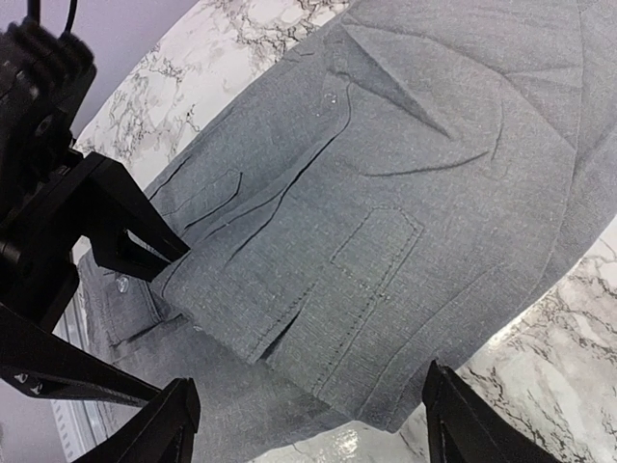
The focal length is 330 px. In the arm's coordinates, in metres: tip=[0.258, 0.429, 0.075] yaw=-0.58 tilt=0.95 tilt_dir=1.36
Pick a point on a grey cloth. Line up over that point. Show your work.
Grey cloth: pixel (412, 176)
Spot straight below the gripper: (334, 390)
Offset right in the image: about 0.038 m
Offset up in the image: about 0.090 m
Image right, in the arm's axes = (cos(yaw), sin(yaw)) = (cos(-0.58), sin(-0.58)) = (0.836, -0.548)
Image up, in the arm's axes = (-sin(yaw), cos(yaw)) = (0.548, 0.836)
Move = offset right * image right + offset up * image up = 0.038 * (0.836, -0.548) + 0.090 * (0.548, 0.836) = (0.081, 0.054) m
New position = tip + move = (0.258, 0.429) + (0.081, 0.054) = (0.339, 0.483) m
Length of the move = sqrt(0.081^2 + 0.054^2) = 0.097 m
Already lined up (within 0.02 m)? 0.097 >= 0.02, so no
